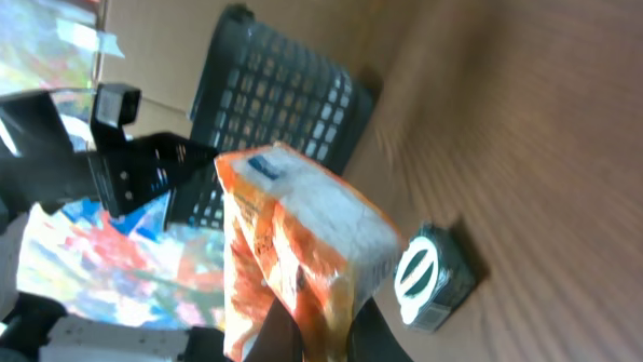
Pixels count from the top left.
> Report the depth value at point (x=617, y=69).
20.5 cm.
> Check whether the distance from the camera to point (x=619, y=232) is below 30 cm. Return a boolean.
True
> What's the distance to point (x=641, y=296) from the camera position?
16.0 cm.
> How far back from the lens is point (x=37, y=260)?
115.3 cm.
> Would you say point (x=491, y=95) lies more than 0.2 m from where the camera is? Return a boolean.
True
